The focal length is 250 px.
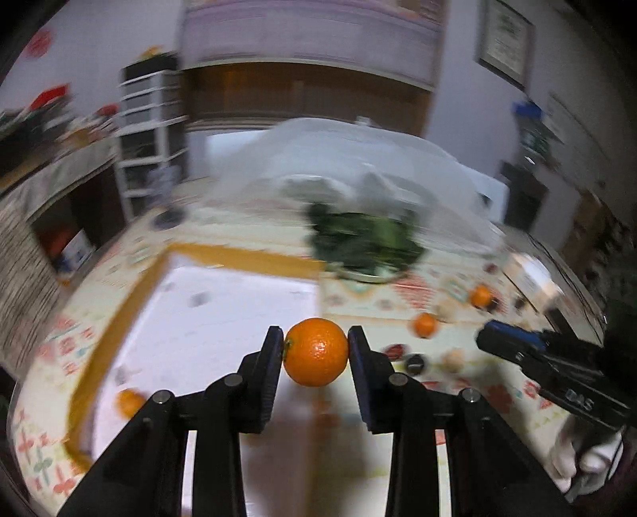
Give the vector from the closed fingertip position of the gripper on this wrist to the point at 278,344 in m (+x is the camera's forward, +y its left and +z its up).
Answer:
(-0.023, 0.017, 0.000)

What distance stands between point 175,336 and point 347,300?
0.746ft

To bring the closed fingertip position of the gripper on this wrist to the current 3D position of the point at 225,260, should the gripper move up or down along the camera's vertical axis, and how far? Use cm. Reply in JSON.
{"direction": "up", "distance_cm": 4.8}

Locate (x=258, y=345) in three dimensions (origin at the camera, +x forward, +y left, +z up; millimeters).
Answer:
(256, 64, -83)

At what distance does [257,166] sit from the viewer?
18.59 inches

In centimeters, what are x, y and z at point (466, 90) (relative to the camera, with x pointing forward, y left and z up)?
(97.9, -91.7, 109.5)

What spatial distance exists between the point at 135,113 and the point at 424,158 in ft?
4.751

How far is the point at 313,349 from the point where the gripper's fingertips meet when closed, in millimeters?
20

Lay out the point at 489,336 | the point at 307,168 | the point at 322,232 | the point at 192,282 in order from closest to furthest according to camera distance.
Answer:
the point at 489,336 → the point at 192,282 → the point at 322,232 → the point at 307,168

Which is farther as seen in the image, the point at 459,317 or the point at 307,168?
the point at 307,168

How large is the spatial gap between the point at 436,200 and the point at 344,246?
33.3 centimetres

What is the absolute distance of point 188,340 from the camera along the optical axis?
243 millimetres

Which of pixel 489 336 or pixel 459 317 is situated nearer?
pixel 489 336

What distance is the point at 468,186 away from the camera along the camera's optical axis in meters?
0.458

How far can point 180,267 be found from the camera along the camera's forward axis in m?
0.330

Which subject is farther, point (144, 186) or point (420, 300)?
point (144, 186)

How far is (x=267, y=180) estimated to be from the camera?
19.71 inches

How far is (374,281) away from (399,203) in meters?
0.178

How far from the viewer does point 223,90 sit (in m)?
1.160

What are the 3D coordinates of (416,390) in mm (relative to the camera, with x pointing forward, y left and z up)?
(72, -34, -41)

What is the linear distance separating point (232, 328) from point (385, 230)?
10.22 inches

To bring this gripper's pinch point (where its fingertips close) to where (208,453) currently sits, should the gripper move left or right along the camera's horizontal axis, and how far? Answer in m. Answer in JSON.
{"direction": "left", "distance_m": 0.028}

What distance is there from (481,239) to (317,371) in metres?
0.533

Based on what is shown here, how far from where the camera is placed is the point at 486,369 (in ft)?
0.838

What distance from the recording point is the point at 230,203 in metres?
0.466

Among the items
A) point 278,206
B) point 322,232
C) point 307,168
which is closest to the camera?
point 322,232

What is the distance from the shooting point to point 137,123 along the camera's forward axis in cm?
90.5
